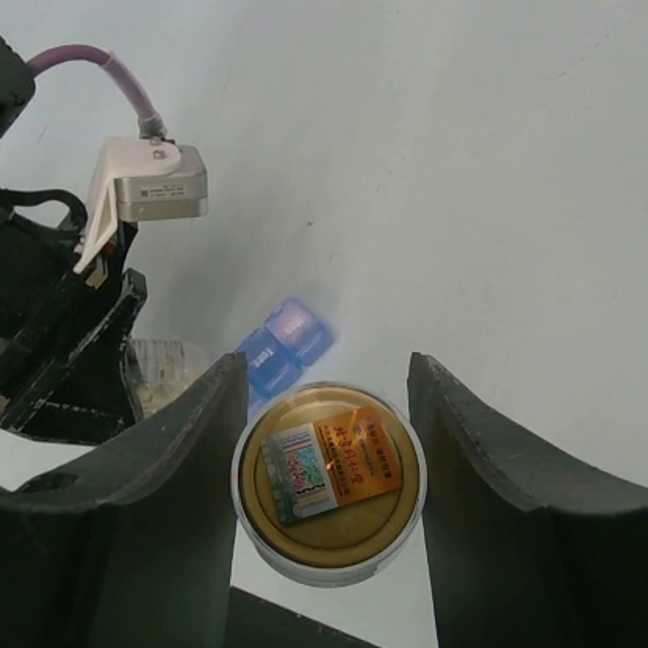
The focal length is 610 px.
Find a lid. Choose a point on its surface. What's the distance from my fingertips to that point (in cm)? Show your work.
Where the fingertips would meet: pixel (329, 369), depth ~ 14.9 cm
Lid: pixel (338, 515), depth ~ 11.2 cm
Ahead = object depth - fingertip depth = 11.2 - 14.9 = -3.7 cm
Right of the fingertips ~ 0.2 cm
Down from the fingertips ~ 2.3 cm
Straight-line distance = sqrt(ahead**2 + right**2 + down**2) = sqrt((-3.7)**2 + 0.2**2 + 2.3**2) = 4.4 cm
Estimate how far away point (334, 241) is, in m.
0.440
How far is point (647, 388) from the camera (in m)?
0.333
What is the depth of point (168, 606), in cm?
7.7
